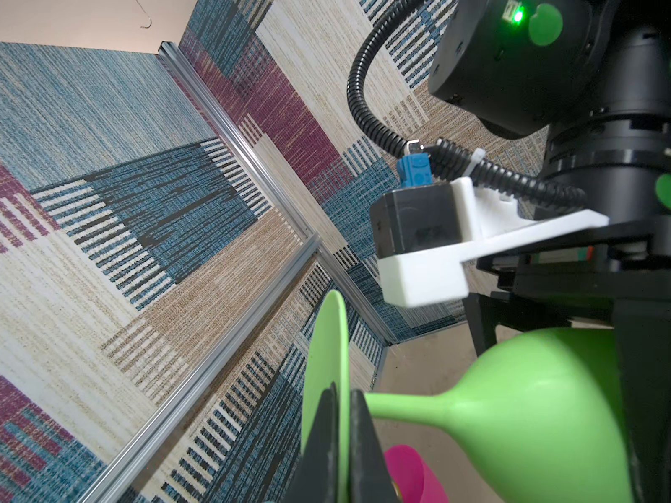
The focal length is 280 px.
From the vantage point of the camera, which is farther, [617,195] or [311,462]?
[617,195]

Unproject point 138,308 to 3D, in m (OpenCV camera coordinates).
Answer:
(-0.310, 0.083, 0.456)

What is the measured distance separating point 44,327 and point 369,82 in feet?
2.085

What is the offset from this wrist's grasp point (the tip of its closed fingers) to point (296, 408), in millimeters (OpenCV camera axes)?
(-83, 259, 509)

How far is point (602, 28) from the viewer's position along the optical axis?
118mm

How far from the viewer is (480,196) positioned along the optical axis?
0.410 feet

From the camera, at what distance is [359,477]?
63 mm

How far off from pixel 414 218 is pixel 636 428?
0.098 meters

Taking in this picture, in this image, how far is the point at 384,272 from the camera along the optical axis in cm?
12.2

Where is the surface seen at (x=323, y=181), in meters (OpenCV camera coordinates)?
(-0.031, -0.169, 0.721)

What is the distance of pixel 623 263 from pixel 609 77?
0.086 metres

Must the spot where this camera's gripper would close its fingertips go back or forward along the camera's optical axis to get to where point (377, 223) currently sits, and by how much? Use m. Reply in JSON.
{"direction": "forward", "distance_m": 0.029}

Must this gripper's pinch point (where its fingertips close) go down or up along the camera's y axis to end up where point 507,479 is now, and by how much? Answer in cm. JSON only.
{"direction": "down", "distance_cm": 3.0}

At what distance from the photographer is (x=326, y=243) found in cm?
81.7

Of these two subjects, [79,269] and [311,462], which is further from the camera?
[79,269]

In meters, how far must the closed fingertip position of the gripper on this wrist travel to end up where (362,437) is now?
0.023

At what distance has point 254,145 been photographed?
74.1 centimetres

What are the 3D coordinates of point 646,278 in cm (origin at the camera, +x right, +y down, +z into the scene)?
(10.2, 0.8, 8.9)

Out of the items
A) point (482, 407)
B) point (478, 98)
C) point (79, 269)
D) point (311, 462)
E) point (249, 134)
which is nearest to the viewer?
point (311, 462)

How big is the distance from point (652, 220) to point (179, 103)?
80.8 centimetres

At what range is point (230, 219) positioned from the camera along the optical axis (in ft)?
2.130

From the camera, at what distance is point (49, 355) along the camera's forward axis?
36.8 centimetres

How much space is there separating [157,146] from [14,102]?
19.4 cm

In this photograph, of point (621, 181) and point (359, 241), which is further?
point (359, 241)

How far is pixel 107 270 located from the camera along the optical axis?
0.442 metres

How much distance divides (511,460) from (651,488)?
41 mm

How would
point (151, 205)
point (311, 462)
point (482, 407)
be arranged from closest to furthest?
point (311, 462), point (482, 407), point (151, 205)
